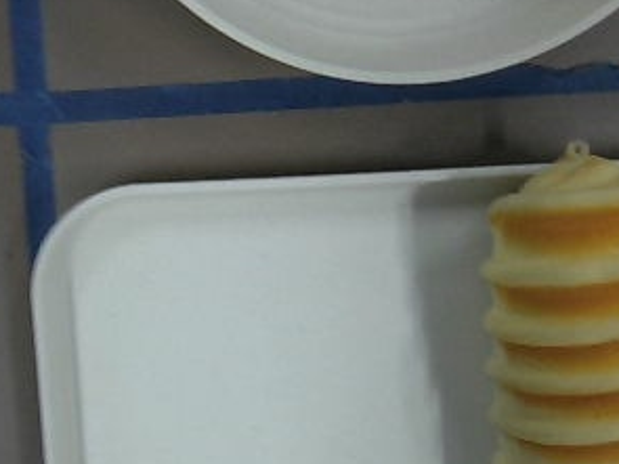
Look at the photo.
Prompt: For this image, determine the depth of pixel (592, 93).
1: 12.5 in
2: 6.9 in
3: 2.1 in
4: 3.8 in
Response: 1

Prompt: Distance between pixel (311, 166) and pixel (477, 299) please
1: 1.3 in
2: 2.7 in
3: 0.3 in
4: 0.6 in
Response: 2

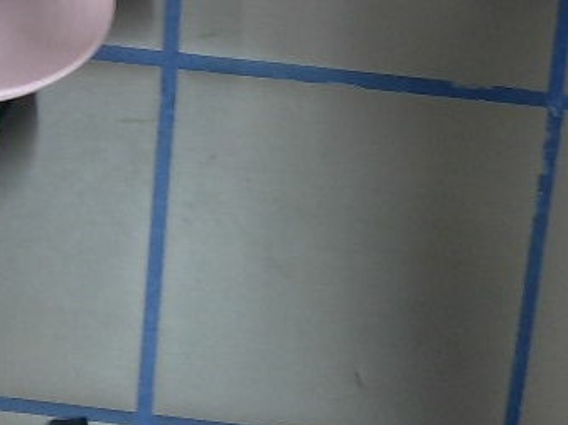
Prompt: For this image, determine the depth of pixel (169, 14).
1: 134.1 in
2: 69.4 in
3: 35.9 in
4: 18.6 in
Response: 4

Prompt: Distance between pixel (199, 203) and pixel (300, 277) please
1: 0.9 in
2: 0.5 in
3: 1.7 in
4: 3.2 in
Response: 4

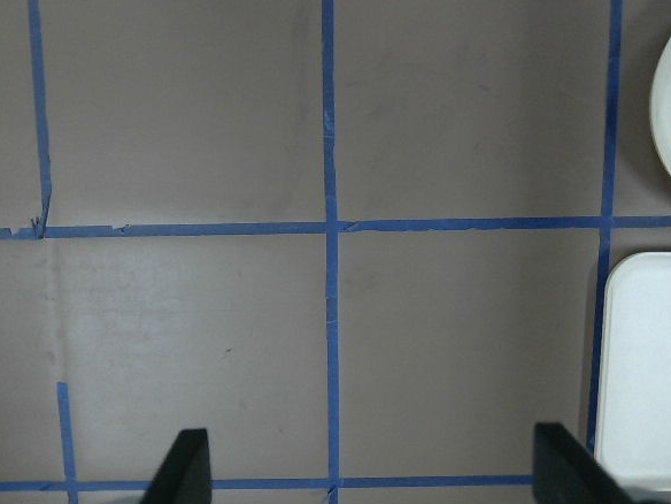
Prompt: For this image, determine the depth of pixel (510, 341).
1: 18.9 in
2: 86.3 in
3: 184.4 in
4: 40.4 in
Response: 1

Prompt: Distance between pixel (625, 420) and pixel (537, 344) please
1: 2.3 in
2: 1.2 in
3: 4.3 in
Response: 3

